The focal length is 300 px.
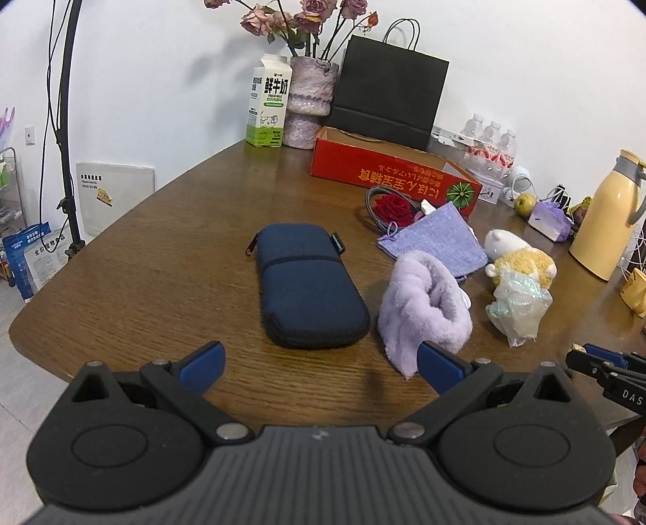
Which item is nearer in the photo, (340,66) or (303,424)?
(303,424)

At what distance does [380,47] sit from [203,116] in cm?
55.1

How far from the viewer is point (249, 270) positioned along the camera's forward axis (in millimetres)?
261

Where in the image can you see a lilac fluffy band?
(424, 307)

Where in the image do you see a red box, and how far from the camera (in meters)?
(388, 170), 0.511 meters

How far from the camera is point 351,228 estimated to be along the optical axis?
0.375 meters

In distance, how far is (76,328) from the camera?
16.1 centimetres

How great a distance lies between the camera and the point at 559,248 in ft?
1.874

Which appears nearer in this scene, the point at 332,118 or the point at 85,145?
the point at 332,118

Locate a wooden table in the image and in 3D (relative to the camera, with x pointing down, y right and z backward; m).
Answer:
[162, 275], at (0.005, -0.135, -0.231)

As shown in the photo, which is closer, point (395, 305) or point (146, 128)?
point (395, 305)

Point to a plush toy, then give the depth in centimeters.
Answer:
(521, 263), 28.3 centimeters

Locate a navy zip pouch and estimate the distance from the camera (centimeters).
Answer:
(307, 287), 21.3 centimeters

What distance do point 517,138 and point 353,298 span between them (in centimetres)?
89.8

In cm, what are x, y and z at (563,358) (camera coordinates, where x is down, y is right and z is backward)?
(9.5, 26.0, -23.6)

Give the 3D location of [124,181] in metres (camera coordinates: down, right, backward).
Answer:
(-0.321, -0.716, -0.892)

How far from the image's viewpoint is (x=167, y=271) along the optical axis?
0.236 metres

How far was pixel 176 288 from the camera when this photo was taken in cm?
22.1

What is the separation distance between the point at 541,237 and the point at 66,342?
0.860m

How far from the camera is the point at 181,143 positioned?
0.830 m

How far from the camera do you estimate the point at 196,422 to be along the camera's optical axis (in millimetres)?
61

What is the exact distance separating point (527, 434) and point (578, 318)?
1.371ft
